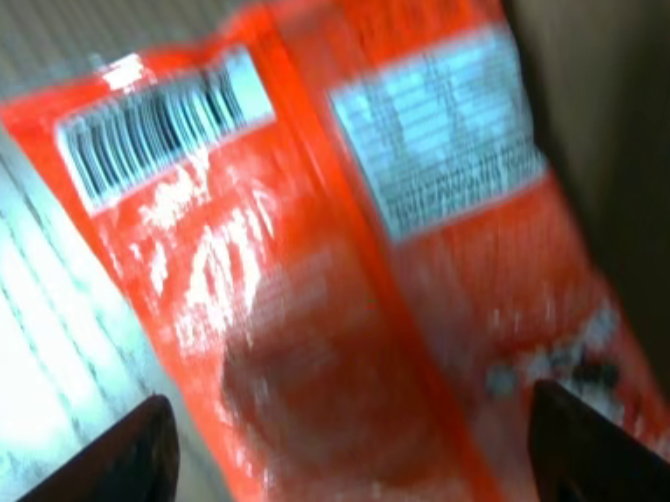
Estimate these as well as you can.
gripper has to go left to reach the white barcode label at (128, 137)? Yes
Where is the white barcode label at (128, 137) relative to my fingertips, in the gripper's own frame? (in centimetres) 4.0 left / 4.3 up / 3.3 forward
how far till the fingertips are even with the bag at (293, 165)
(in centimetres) 3.2
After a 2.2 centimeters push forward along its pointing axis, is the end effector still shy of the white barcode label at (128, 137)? Yes
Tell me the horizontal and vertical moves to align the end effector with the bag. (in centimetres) 0.9 left / 3.7 up
